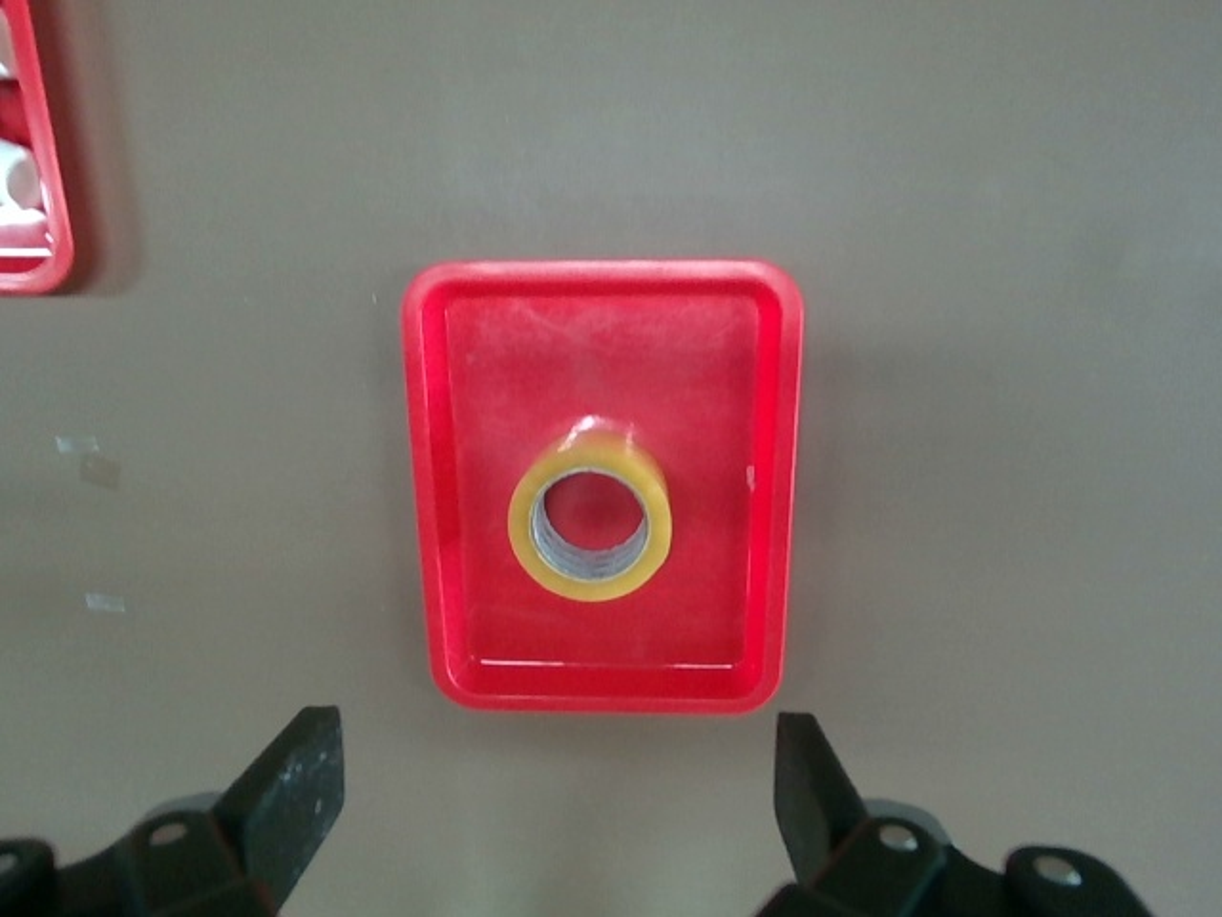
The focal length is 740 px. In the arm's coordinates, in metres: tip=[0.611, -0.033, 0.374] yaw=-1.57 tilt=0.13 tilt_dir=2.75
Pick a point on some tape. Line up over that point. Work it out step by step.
Tape: pixel (590, 518)
Spot straight below the gripper: (622, 418)
Error right in the image ≈ -0.024 m
Error up in the image ≈ -0.077 m
Image right, in the arm's axes = (cos(yaw), sin(yaw)) = (cos(-1.57), sin(-1.57)) = (0.001, -1.000)
Image up, in the arm's axes = (-sin(yaw), cos(yaw)) = (1.000, 0.001)
Move = error right × image right + error up × image up = -0.024 × (0.001, -1.000) + (-0.077) × (1.000, 0.001) = (-0.077, 0.024) m
Target = tip + move = (0.611, -0.033) + (-0.077, 0.024) = (0.534, -0.009) m
Length of the move = √((-0.077)² + 0.024²) = 0.081 m
Already lined up (within 0.02 m)? 0.081 ≥ 0.02, so no
